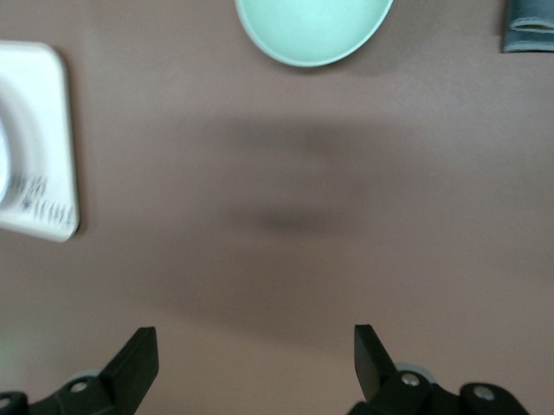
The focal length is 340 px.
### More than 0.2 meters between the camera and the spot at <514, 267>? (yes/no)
Yes.

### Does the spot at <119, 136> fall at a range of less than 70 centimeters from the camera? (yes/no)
Yes.

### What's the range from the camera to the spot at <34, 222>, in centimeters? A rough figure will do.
52 centimeters.

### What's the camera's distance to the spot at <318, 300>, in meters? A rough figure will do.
0.40 meters, roughly.

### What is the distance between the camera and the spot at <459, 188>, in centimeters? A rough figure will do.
The spot at <459, 188> sits about 32 centimeters away.

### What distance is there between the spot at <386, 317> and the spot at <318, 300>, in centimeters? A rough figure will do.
Approximately 8 centimeters.

